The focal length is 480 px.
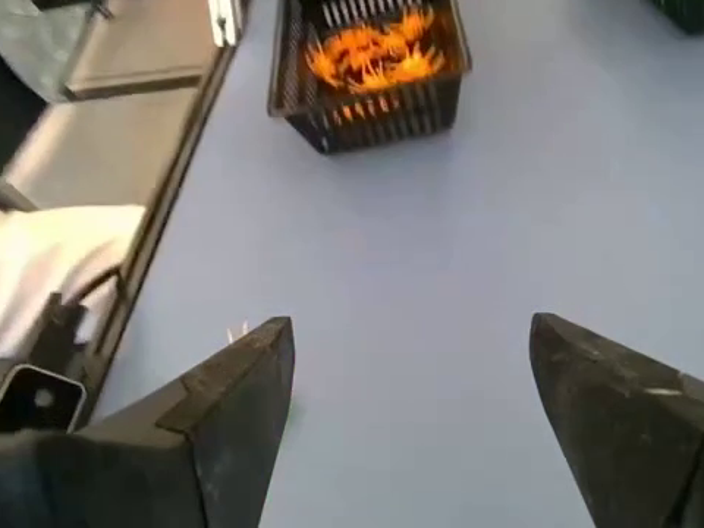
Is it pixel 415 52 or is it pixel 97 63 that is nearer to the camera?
pixel 415 52

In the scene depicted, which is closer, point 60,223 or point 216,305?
point 216,305

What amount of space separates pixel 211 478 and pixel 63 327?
0.775 ft

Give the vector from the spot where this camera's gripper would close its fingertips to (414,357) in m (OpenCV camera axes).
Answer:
(0.017, 0.027, 0.122)

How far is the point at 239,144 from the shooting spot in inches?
13.34

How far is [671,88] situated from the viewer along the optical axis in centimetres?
26.4

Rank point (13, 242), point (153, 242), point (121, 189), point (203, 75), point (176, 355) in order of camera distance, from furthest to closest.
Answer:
point (121, 189) > point (13, 242) > point (203, 75) > point (153, 242) > point (176, 355)

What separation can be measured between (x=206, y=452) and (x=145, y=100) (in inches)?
75.99

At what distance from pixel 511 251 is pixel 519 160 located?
0.060 metres

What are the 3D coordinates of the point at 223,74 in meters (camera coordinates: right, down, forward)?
(-0.103, -0.152, 0.384)

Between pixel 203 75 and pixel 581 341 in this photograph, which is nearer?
pixel 581 341

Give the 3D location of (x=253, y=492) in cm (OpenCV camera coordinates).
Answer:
(-1.7, 3.8, 8.1)

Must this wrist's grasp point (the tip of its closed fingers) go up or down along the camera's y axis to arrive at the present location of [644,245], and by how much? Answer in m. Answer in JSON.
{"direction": "up", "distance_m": 0.027}

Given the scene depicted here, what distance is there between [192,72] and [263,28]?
1.522 meters

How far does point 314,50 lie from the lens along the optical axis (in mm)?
338

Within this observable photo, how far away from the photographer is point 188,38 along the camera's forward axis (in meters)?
1.861

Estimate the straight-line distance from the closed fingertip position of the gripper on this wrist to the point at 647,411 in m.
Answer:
0.051

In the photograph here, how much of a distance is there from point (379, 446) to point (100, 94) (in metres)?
2.043

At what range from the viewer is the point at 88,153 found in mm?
1683

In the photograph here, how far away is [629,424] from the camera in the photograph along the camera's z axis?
0.233 feet

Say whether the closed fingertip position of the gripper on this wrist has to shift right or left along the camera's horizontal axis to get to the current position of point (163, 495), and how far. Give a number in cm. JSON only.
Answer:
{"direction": "left", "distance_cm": 3.4}

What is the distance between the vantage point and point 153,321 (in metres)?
0.284

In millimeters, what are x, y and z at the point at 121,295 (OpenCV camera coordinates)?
(-142, 19, 297)

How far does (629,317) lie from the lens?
0.212 metres

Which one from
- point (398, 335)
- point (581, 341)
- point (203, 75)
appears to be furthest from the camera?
point (203, 75)

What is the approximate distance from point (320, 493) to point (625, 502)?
0.538ft

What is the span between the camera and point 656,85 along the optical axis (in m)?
0.267
